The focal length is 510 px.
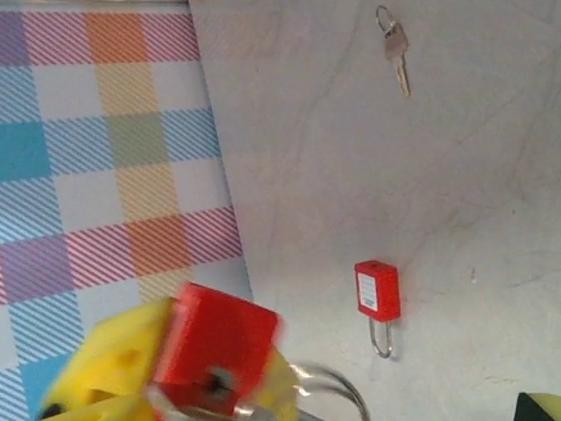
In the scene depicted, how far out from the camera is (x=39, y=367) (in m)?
0.733

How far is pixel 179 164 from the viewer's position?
85.7 centimetres

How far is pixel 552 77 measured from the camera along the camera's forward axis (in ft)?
0.836

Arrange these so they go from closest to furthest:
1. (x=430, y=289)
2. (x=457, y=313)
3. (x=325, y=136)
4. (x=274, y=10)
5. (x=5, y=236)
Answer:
(x=457, y=313) → (x=430, y=289) → (x=325, y=136) → (x=274, y=10) → (x=5, y=236)

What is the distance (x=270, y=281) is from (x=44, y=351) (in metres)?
0.337

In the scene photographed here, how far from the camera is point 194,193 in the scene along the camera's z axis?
2.812ft

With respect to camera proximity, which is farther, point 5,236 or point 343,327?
point 5,236

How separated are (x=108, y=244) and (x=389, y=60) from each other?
56.5 centimetres

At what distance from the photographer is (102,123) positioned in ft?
2.721

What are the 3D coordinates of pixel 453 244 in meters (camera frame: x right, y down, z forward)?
(0.123, 0.024, 0.347)

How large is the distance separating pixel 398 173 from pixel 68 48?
0.653m

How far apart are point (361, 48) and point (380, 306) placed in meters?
0.214

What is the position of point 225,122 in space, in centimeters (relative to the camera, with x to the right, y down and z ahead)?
(-8.2, -13.3, 78.5)

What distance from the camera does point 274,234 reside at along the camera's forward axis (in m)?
0.670

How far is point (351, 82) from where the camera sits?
43.8cm

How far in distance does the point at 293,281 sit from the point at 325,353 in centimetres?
10.3

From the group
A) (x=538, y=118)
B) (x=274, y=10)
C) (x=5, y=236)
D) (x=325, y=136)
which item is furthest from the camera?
(x=5, y=236)

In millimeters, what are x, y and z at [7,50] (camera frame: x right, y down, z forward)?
(-409, -240, 804)

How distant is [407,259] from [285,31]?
286mm

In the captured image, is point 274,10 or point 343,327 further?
point 274,10

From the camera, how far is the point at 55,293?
0.759 m

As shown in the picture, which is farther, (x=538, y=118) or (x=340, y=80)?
(x=340, y=80)

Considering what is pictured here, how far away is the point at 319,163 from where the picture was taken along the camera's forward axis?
518 mm
